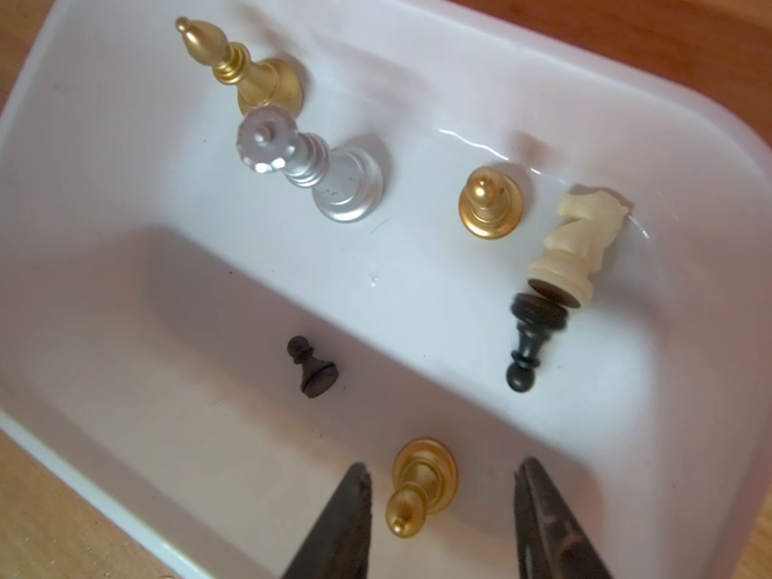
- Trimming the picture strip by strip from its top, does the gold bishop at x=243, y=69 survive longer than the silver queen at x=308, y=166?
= no
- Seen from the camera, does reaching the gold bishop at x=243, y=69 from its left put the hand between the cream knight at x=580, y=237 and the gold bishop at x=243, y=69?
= no
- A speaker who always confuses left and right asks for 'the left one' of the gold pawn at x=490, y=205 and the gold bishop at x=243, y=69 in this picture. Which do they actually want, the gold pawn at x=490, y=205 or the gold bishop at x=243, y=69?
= the gold pawn
